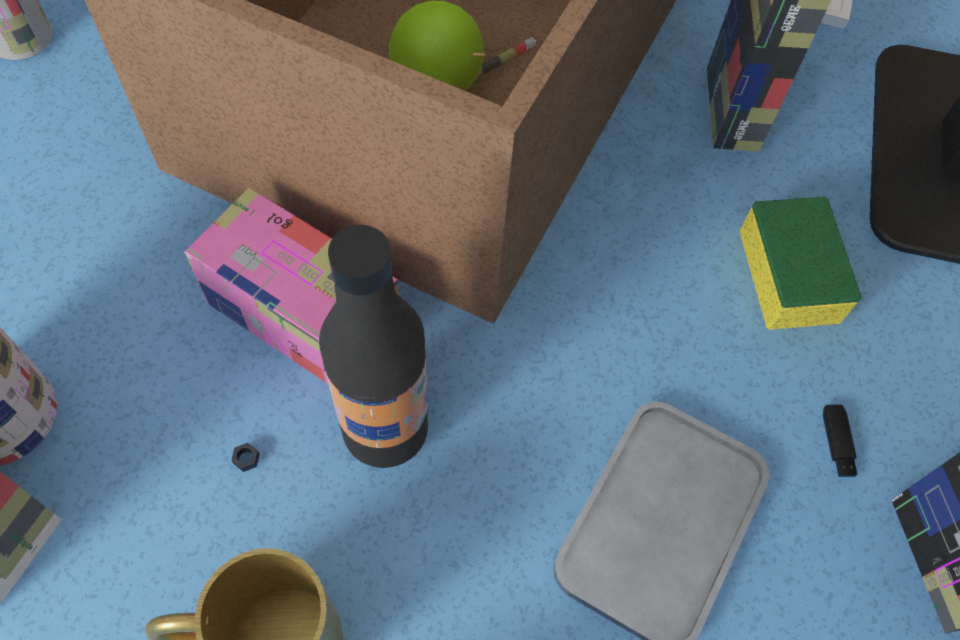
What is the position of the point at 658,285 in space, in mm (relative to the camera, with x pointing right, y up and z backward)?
(137, 26, -712)

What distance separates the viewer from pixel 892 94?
2.621 feet

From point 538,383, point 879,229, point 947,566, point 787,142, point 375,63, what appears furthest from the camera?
point 787,142

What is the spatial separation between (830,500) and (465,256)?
0.987ft

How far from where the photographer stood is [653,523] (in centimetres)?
62.2

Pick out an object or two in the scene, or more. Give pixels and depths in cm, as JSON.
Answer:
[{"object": "sponge", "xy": [798, 263], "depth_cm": 67.8}, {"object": "tray", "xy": [662, 525], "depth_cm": 62.1}]

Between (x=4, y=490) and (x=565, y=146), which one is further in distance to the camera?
(x=565, y=146)

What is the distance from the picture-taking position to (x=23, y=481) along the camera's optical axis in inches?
24.52

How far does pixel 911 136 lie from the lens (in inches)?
30.62

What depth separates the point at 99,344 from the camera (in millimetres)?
672

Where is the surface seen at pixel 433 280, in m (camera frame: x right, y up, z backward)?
(-0.034, 0.029, -0.680)

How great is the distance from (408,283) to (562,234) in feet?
0.422

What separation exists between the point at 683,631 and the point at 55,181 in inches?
22.73

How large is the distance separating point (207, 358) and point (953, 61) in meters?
0.682

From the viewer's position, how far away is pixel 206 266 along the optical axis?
0.621 m

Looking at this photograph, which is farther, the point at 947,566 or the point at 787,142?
the point at 787,142

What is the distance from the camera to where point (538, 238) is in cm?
71.3

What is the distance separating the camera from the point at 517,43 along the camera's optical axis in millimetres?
820
